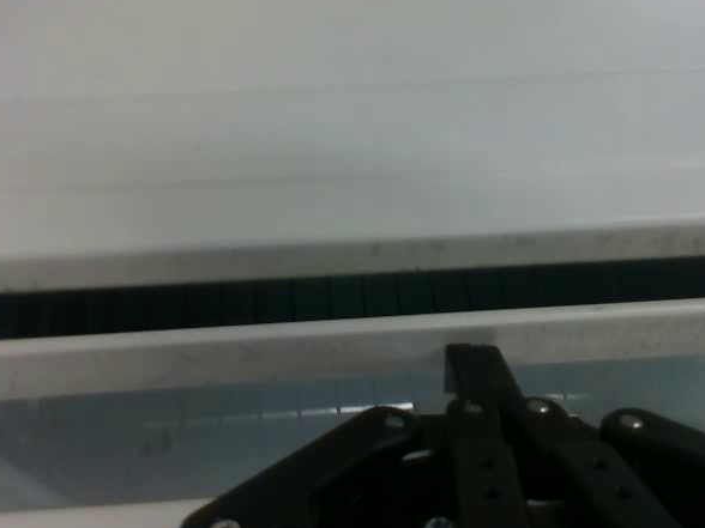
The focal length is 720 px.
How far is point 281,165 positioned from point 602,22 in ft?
0.371

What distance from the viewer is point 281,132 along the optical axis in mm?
201

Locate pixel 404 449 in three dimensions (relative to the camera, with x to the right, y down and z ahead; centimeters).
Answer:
(0.9, 3.2, 12.7)

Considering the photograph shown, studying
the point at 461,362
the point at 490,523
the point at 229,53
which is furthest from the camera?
the point at 229,53

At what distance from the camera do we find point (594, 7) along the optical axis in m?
0.230

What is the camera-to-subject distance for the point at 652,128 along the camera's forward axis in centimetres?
20.3

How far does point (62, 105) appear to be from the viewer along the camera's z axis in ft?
0.672

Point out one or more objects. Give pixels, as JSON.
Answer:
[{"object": "pale bar", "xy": [209, 354]}]

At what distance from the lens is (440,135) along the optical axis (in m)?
0.201

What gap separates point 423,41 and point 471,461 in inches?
5.77

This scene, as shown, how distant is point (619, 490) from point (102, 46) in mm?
186

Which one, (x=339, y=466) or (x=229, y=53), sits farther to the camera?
(x=229, y=53)

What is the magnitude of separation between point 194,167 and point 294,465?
102 millimetres

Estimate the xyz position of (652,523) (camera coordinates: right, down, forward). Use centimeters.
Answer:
(3.9, 3.4, 9.6)

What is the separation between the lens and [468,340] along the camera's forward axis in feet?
0.560

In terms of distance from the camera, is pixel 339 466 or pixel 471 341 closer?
pixel 339 466

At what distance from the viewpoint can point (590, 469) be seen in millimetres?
110

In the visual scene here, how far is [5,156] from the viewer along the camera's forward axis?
195 mm
